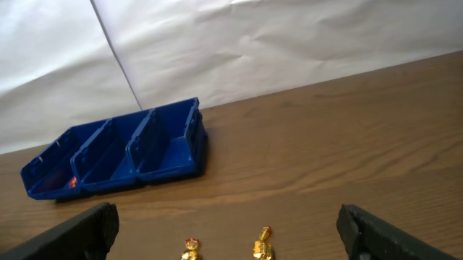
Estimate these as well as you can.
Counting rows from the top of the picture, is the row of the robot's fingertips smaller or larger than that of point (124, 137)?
larger
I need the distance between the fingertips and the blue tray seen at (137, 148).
32.4 cm
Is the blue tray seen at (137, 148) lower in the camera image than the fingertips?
no
